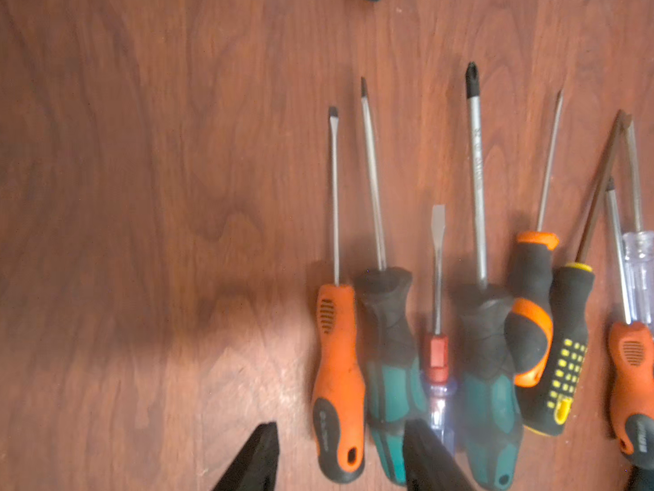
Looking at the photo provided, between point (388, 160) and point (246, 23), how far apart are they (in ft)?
0.26

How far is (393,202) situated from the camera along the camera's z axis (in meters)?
0.15

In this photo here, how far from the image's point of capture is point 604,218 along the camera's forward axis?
18.7 cm

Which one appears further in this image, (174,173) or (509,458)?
(509,458)

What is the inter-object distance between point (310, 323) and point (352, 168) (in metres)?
0.07

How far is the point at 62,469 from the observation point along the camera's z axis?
0.12 meters

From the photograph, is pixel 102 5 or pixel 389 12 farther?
pixel 389 12

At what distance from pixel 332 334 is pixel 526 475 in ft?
0.62

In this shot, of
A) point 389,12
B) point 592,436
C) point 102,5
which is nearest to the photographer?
point 102,5

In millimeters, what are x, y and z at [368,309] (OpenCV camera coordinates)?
(20, 28, 136)

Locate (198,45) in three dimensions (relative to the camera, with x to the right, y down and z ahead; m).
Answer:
(-0.049, -0.072, 0.121)

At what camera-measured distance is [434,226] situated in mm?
155

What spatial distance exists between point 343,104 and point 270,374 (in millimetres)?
122

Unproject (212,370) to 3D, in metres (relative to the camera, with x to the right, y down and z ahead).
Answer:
(-0.051, 0.052, 0.136)

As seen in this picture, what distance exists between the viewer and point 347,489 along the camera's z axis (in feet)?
0.53

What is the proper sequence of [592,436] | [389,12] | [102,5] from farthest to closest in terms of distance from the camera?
[592,436], [389,12], [102,5]

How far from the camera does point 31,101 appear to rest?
0.11 m

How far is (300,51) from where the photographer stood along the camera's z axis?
131 millimetres

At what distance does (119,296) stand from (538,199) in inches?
8.62

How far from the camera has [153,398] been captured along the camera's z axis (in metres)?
0.13

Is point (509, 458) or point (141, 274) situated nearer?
point (141, 274)

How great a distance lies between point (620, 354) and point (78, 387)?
307 mm

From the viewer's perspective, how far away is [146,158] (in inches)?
4.77
